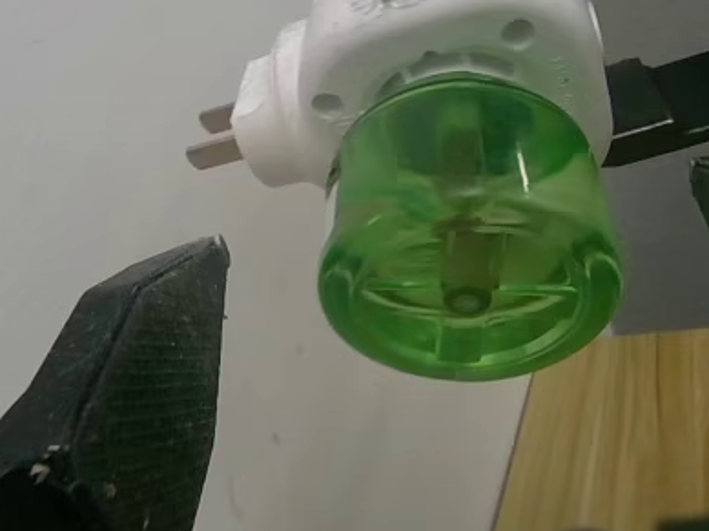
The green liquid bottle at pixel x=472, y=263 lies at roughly 102 mm from the camera.
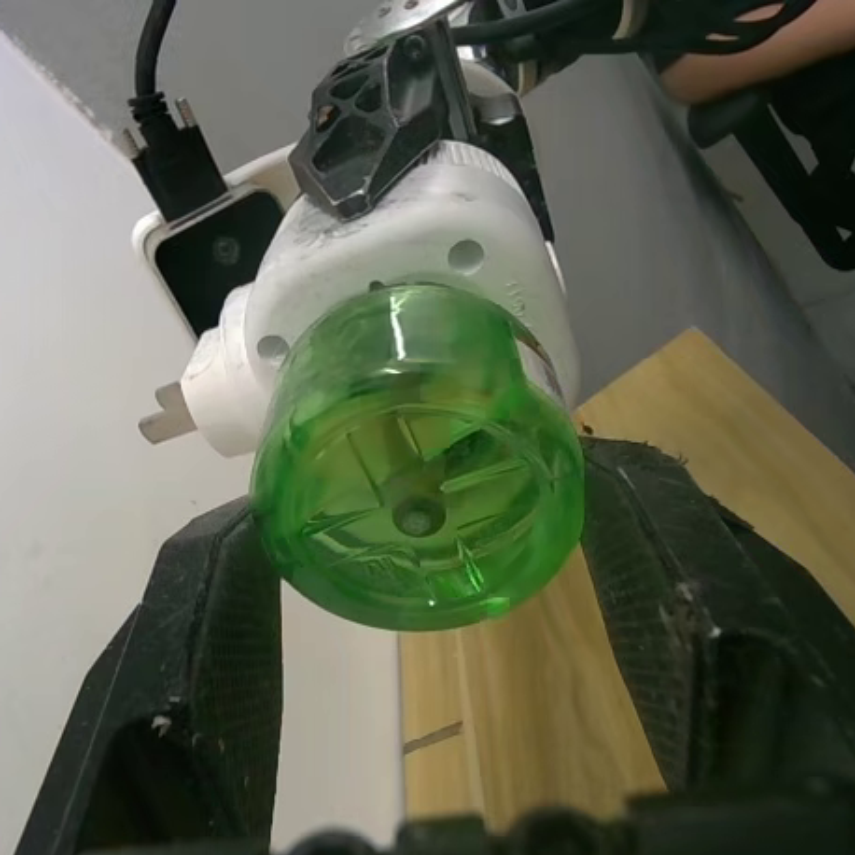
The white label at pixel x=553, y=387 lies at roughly 97 mm from the camera.
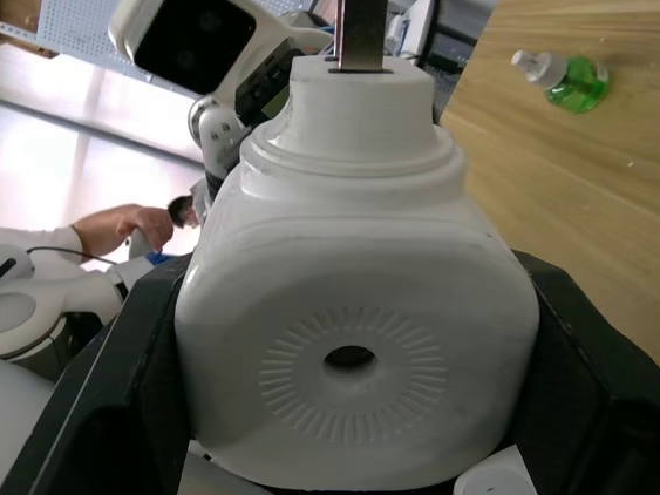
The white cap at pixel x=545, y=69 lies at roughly 398 mm from the camera.
